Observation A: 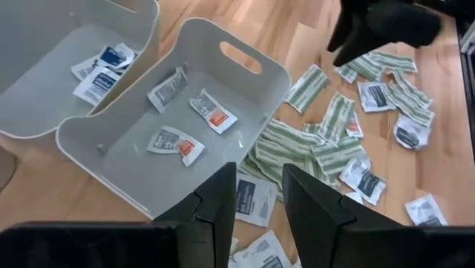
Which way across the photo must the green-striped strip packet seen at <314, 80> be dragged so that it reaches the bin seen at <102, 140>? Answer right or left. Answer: left
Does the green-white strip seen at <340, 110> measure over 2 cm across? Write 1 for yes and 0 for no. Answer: 1
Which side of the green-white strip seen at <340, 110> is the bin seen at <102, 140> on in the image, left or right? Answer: left
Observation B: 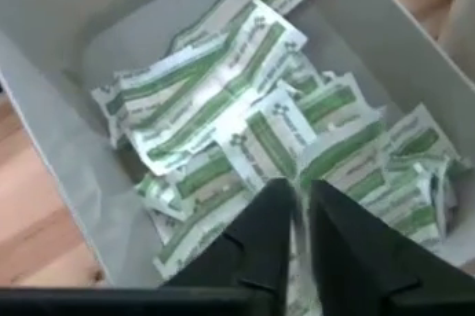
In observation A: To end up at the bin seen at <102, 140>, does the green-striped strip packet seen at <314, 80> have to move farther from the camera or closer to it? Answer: closer
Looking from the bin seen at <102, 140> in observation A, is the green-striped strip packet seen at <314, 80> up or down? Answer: up
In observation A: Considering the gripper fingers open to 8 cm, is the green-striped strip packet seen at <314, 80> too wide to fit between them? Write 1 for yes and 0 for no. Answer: 0
